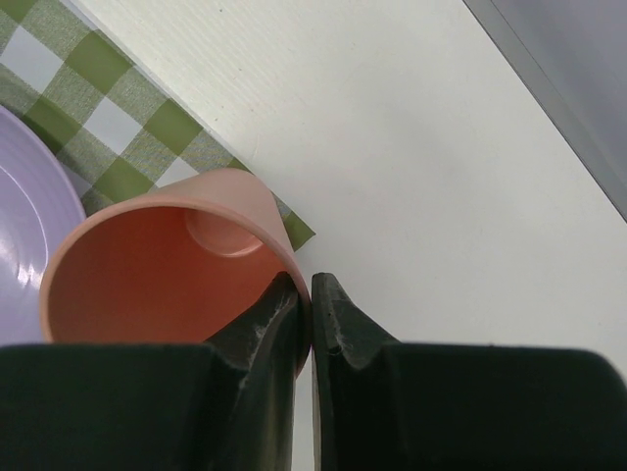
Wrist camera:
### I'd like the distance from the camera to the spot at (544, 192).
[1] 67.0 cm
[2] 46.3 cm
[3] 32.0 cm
[3] 32.0 cm

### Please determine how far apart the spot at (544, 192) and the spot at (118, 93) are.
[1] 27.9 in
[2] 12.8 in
[2] 12.8 in

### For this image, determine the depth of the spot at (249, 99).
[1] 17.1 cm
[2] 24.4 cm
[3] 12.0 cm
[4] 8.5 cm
[2] 24.4 cm

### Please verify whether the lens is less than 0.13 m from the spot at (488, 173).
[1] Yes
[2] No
[2] No

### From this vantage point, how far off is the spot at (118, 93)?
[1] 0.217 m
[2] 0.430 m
[1] 0.217 m

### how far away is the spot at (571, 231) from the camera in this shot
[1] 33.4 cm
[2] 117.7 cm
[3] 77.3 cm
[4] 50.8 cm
[1] 33.4 cm

